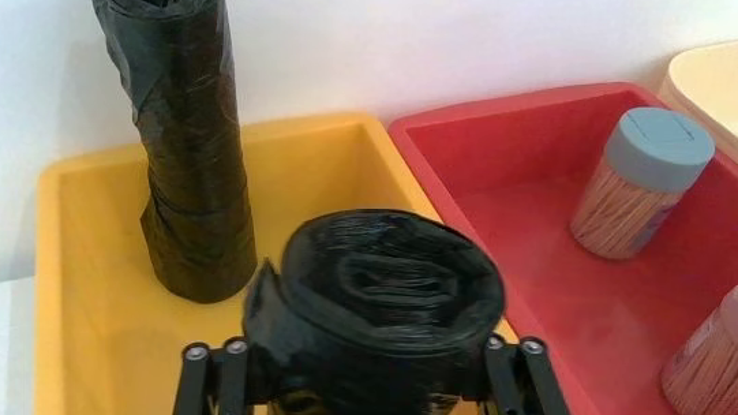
Not the length, the width: how wide is the grey-blue-lidded jar at x=659, y=150? A rough figure will do. Answer in a sentence.
The real-world width of the grey-blue-lidded jar at x=659, y=150 is close to 5 cm.
Which would the camera see as farther away: the yellow plastic bin at x=113, y=331 or the red plastic bin at x=504, y=164? Answer in a sentence.
For the yellow plastic bin at x=113, y=331 versus the red plastic bin at x=504, y=164, the deeper object is the red plastic bin.
Can u tell how long the grey-blue-lidded jar at x=659, y=150 is
A rough figure will do. Answer in a sentence.
The span of the grey-blue-lidded jar at x=659, y=150 along its longest direction is 10 cm.
what depth is the grey-blue-lidded jar at x=659, y=150 at
A rough figure will do. Answer in a sentence.
The camera is separated from the grey-blue-lidded jar at x=659, y=150 by 29 cm.
